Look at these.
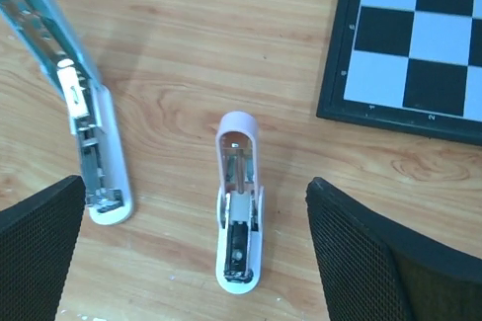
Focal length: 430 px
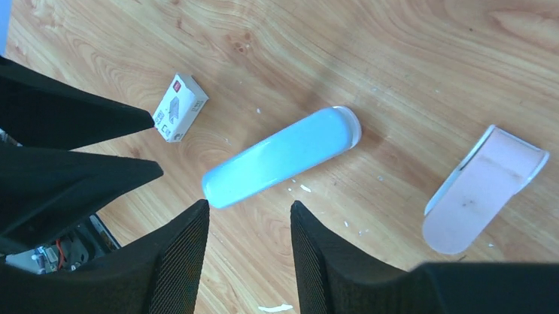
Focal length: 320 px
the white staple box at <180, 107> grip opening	3.4 cm
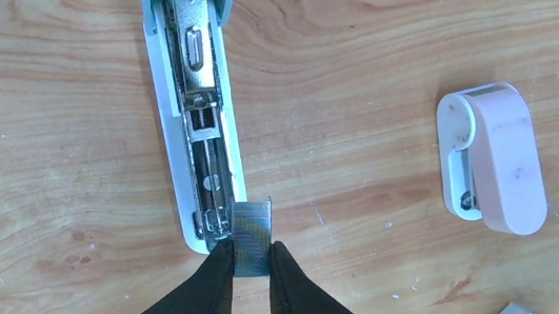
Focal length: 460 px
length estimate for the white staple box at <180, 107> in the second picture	5.8 cm
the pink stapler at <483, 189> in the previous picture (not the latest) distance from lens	14.7 cm
